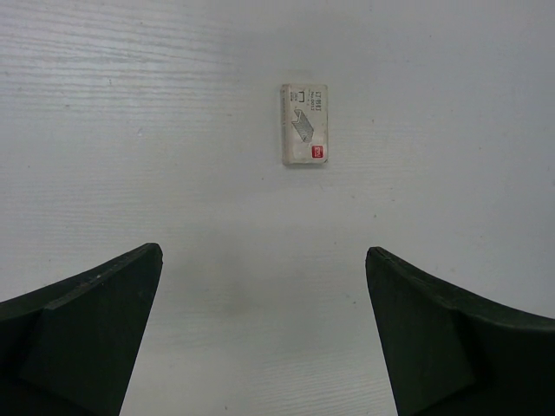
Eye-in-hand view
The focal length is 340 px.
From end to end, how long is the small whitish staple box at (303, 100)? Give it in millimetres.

53

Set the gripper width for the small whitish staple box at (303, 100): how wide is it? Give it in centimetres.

3.1

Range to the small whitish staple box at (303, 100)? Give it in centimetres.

23.0

